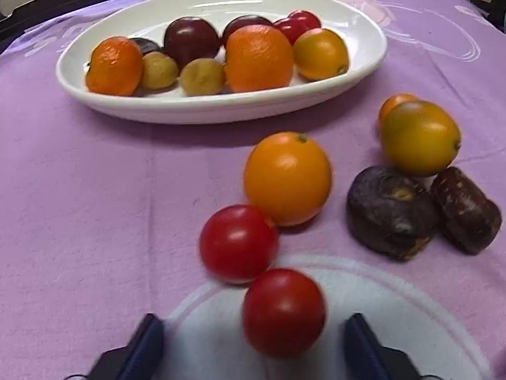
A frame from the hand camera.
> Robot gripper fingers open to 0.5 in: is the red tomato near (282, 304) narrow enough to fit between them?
no
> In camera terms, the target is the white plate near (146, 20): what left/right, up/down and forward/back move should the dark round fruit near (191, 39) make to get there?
left: 2.6 in, up: 3.4 in, forward: 3.0 in
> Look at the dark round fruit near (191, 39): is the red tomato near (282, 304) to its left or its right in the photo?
right
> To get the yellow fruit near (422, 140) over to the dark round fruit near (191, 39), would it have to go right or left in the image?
left
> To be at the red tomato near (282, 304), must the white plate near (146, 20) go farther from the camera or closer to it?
closer
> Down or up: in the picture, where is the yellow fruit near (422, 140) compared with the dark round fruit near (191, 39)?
down
